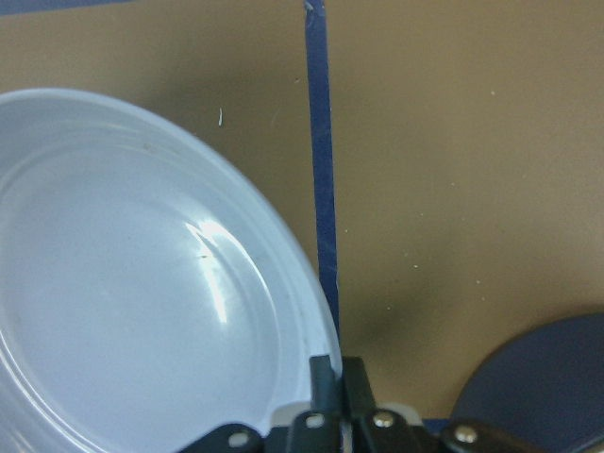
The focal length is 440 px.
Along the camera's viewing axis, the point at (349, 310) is 23.6cm out.
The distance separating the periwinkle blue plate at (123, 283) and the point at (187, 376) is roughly 4.9cm.
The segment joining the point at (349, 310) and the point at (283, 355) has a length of 6.6cm.
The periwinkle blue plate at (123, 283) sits 18.2cm from the camera.
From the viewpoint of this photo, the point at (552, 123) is 20.2cm away.
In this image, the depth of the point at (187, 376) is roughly 19.0cm.
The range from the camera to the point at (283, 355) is 17.9cm.
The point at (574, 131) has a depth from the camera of 20.2cm.
